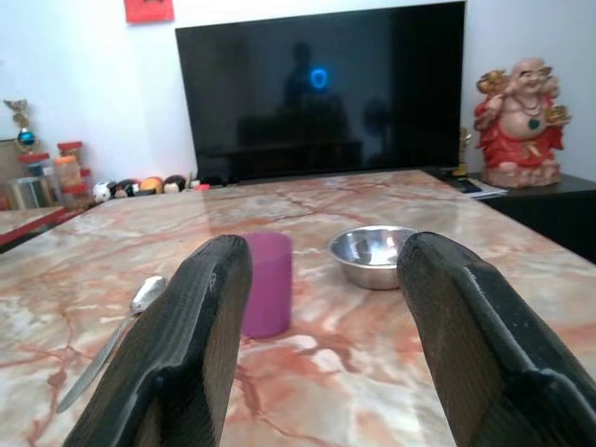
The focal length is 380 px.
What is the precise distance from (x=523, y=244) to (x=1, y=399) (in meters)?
0.592

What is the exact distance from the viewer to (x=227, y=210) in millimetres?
816

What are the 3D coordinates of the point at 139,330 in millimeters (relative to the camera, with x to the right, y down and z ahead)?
(-27, 19, 63)

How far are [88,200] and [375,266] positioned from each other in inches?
63.36

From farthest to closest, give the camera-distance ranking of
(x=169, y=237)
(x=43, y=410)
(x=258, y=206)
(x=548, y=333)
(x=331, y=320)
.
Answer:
(x=258, y=206) → (x=169, y=237) → (x=331, y=320) → (x=43, y=410) → (x=548, y=333)

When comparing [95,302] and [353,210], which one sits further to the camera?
[353,210]

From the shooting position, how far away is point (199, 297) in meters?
0.068

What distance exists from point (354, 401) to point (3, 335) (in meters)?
0.387

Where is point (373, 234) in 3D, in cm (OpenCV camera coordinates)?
(9.8, 1.8, 49.9)

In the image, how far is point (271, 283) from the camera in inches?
12.97

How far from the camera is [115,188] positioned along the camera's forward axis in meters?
1.656

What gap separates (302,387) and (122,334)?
20.7 cm

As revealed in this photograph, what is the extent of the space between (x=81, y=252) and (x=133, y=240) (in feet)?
0.283

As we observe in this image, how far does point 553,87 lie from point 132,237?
156.7cm

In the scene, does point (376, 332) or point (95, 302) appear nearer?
point (376, 332)

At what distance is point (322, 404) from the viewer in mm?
271

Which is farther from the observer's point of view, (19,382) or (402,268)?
(19,382)

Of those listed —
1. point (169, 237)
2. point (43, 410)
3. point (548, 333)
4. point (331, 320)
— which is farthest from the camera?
point (169, 237)

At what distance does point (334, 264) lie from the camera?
49.3 cm

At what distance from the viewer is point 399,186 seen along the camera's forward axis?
875 mm

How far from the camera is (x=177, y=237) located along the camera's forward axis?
0.679 meters

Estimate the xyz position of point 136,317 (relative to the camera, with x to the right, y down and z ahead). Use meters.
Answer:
(-0.181, 0.107, 0.414)

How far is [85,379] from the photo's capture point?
12.66 inches
